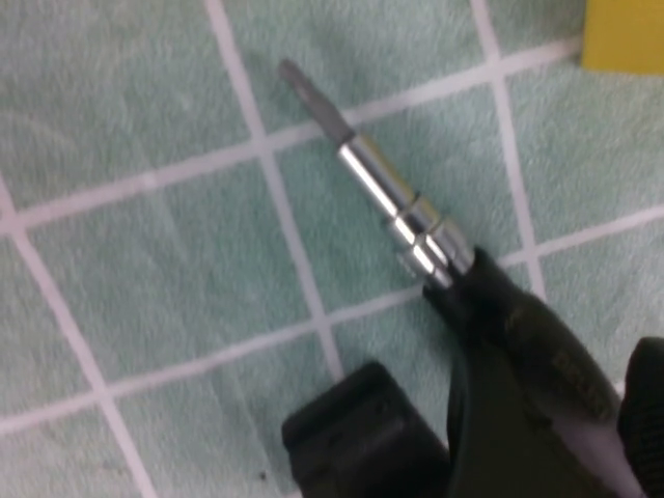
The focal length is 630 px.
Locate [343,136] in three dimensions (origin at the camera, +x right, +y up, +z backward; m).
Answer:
(0.003, 0.025, -0.123)

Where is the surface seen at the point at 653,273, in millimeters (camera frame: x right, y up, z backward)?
(71, -2, -140)

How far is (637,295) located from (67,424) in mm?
125

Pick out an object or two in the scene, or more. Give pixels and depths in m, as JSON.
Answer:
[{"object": "screwdriver", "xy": [415, 222], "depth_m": 0.122}, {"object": "yellow block", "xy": [623, 31], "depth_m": 0.110}]

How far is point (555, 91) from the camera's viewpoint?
127 mm

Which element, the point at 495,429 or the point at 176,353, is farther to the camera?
the point at 176,353

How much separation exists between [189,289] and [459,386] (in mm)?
56

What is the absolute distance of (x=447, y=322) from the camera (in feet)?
0.412

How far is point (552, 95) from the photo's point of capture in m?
0.127

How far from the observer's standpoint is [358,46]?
4.71 inches

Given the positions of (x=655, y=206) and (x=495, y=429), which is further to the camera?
(x=655, y=206)

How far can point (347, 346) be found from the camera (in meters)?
0.135

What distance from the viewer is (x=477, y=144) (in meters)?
0.127

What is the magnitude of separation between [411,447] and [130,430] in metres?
0.059

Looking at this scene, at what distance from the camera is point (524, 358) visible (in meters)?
0.116

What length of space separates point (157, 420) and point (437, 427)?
2.42 inches

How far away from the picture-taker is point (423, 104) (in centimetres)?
12.4
